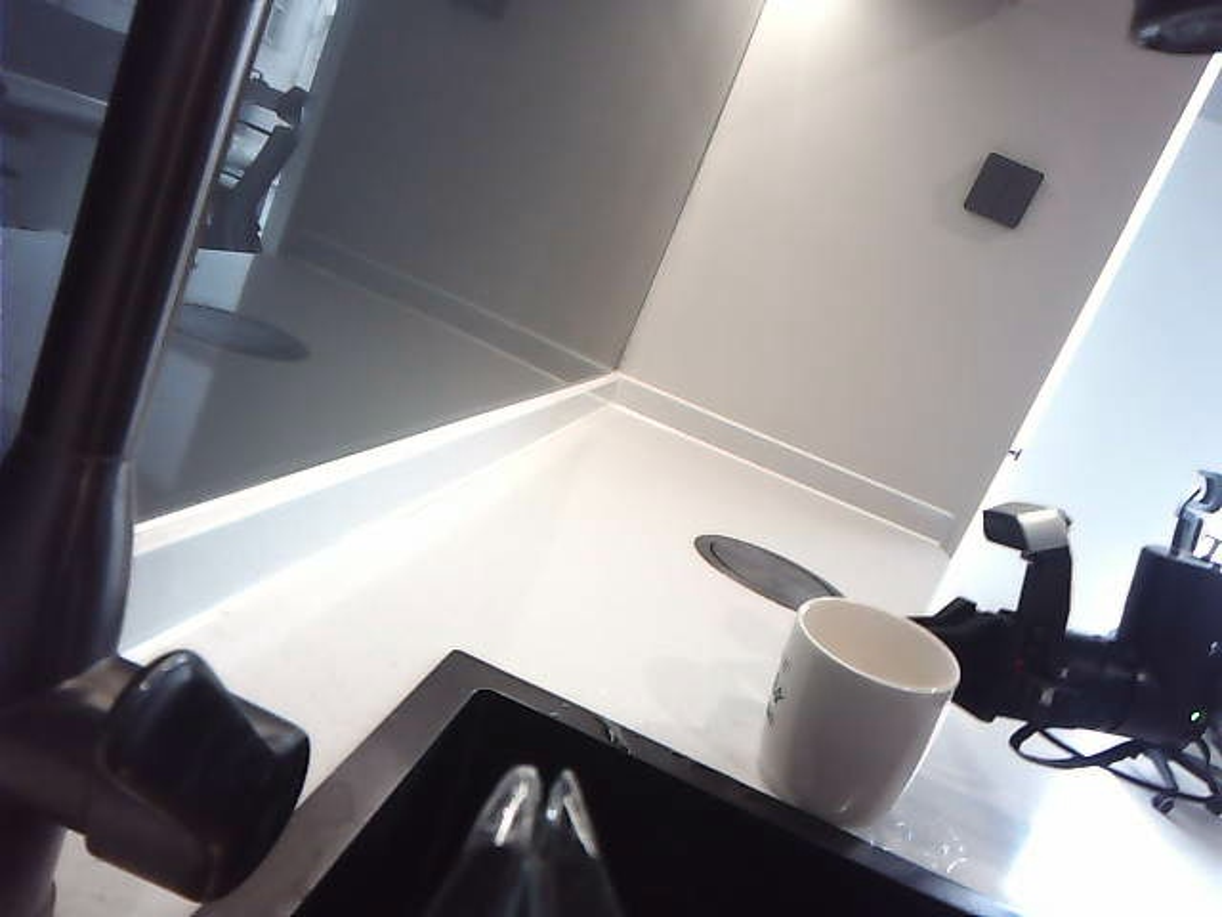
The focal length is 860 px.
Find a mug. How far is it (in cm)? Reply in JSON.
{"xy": [860, 715], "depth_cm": 44.3}
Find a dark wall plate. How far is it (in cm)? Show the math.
Position in the image: (1001, 190)
Endpoints: (975, 179), (1030, 202)
Size in the image = sqrt((1030 - 975)^2 + (202 - 179)^2) = 60 px
Actual size: about 8.1 cm
Distance from the camera = focal length * actual size / size in the image = 860 * 8.1 / 60 = 116.1 cm
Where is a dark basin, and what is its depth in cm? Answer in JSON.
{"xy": [631, 822], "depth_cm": 44.3}
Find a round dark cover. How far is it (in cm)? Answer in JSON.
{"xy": [764, 570], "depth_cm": 83.8}
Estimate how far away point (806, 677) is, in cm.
45.8
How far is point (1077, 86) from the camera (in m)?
1.178
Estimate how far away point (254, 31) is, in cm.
19.4
